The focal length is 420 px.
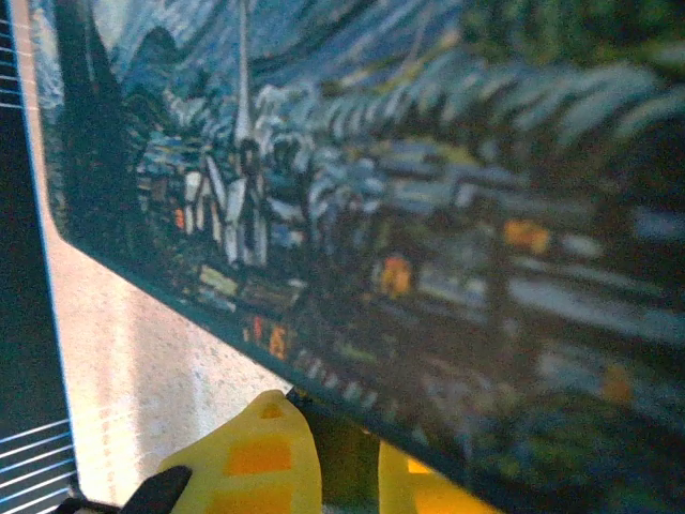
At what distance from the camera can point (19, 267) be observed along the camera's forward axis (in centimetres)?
54.9

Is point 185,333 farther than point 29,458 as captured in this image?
No

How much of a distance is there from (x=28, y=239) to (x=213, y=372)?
49.9cm

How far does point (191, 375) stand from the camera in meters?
0.240

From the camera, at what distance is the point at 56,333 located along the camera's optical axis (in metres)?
0.574

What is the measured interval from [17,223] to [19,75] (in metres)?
0.186

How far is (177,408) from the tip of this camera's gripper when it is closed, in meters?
0.207

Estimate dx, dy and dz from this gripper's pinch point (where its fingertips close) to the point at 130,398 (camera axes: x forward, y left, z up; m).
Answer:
(0.235, 0.171, -0.074)

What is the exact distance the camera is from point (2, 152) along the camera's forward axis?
1.779 feet

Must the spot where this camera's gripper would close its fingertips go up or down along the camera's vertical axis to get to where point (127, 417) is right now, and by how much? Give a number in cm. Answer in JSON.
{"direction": "down", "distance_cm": 9.2}

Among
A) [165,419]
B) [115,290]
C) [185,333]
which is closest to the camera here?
[185,333]

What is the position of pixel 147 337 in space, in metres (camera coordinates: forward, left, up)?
(0.285, 0.135, -0.052)

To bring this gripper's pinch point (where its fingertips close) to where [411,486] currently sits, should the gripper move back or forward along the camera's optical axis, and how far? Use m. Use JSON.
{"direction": "back", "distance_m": 0.036}

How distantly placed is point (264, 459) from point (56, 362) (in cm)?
64.3

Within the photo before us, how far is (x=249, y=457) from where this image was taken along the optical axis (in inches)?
2.71

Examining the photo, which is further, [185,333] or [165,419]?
[165,419]

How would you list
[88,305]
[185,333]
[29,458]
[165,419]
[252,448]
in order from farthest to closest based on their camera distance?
[29,458], [88,305], [165,419], [185,333], [252,448]

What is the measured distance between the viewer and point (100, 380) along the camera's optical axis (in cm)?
39.1

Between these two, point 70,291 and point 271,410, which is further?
point 70,291

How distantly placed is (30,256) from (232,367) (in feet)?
1.688

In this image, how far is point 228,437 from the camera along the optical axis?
7.1 centimetres

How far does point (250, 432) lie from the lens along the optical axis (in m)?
0.073

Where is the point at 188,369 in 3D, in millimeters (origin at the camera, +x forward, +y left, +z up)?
(241, 90, -63)

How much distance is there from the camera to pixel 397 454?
0.065 m

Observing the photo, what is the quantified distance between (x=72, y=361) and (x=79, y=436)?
94mm

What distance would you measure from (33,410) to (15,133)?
37.1 centimetres

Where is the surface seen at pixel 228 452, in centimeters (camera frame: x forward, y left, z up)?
(6.8, 1.9, -3.1)
